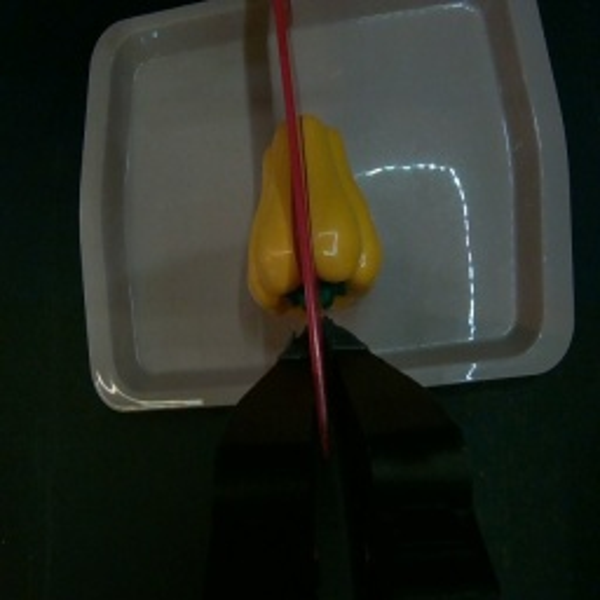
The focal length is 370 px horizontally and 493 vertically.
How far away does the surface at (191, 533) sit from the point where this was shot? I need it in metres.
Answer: The camera is 0.173 metres from the surface at (191, 533).
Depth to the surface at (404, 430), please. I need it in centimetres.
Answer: Depth: 7.8 centimetres.
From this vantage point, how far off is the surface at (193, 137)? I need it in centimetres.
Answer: Maybe 19.8 centimetres.
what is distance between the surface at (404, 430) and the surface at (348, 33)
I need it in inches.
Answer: The distance is about 6.9 inches.
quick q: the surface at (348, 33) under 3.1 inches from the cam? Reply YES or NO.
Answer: NO.
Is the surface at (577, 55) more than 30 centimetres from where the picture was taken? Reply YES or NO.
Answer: NO.
